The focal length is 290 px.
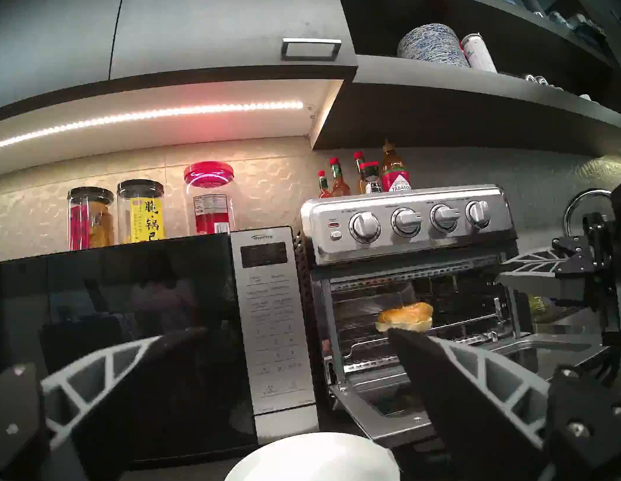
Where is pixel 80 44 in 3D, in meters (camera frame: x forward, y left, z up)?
(0.434, 0.433, 0.380)

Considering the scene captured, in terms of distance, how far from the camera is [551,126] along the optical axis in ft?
2.769

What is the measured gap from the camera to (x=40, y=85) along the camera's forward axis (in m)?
0.407

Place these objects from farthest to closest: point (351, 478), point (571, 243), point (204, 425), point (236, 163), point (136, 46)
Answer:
point (236, 163) > point (136, 46) > point (204, 425) > point (351, 478) > point (571, 243)

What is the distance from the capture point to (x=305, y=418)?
0.358 metres

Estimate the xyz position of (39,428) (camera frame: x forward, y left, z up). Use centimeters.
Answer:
(4.0, 5.4, -3.7)

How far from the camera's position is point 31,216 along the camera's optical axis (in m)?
0.665

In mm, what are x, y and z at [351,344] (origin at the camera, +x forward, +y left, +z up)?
(432, -64, -160)

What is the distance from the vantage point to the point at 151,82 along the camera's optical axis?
471 mm

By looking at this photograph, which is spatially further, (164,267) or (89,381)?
(164,267)

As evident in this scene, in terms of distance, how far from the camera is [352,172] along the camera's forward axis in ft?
2.803

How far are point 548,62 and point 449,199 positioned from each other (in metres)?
1.190

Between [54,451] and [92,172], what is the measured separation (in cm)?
91.8

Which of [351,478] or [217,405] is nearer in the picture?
[351,478]

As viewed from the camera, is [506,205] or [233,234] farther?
[506,205]

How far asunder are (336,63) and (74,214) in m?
0.604

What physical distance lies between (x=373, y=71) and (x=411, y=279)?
0.451m

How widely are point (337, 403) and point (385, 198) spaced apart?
12.90 inches

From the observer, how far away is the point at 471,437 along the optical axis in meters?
0.064

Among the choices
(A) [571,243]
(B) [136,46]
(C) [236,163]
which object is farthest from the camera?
(C) [236,163]

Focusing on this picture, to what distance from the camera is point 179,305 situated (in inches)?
13.89

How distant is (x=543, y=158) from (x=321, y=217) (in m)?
1.161

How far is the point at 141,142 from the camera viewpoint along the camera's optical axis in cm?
73.0
